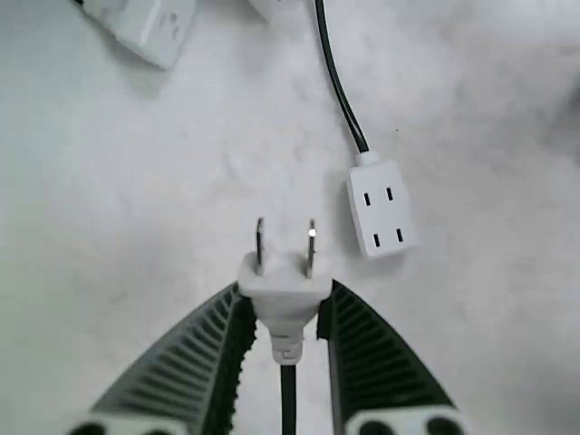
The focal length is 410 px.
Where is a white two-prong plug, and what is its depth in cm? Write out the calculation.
Pixel: (286, 289)
Edges: (239, 290), (329, 293)
Span in the image = √((329 − 239)² + (293 − 290)²) = 90 px
Actual span ≈ 2.6 cm
Distance from the camera = focal length × actual span / span in the image = 410 × 2.6 / 90 = 11.8 cm
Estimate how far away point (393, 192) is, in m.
0.221
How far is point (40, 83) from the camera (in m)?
0.263
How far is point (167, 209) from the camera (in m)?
0.253
